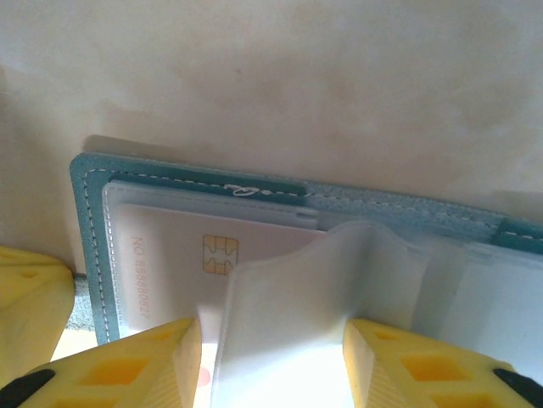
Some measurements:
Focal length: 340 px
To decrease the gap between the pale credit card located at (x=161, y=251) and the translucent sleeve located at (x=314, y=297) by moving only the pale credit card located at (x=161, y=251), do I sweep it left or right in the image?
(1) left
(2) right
2
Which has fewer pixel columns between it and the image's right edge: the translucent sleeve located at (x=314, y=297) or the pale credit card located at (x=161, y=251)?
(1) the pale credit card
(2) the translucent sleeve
2
